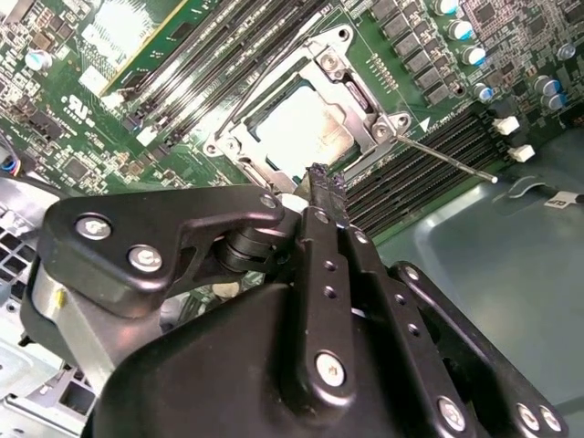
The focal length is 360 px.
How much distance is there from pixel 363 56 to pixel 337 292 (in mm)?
141

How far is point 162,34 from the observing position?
0.504ft

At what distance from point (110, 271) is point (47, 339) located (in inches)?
1.21

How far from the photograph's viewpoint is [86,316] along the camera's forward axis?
0.225 feet

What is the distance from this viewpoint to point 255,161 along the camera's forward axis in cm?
20.8

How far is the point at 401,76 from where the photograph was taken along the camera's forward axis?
0.187m

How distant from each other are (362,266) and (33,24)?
199 mm

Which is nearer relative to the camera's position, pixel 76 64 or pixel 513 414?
pixel 513 414

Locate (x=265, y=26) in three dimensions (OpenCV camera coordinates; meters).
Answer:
(-0.012, -0.093, 0.174)

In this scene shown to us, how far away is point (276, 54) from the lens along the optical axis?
0.182 meters

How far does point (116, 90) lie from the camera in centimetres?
17.1

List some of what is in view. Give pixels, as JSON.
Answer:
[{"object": "lever", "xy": [447, 160]}]

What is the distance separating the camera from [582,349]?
12.8 cm

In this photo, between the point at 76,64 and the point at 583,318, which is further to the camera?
the point at 76,64

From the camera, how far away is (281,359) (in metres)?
0.070

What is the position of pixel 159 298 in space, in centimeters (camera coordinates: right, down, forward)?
(-2.6, 1.6, 7.2)

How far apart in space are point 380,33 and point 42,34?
6.57 inches

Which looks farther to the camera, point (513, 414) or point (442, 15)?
point (442, 15)
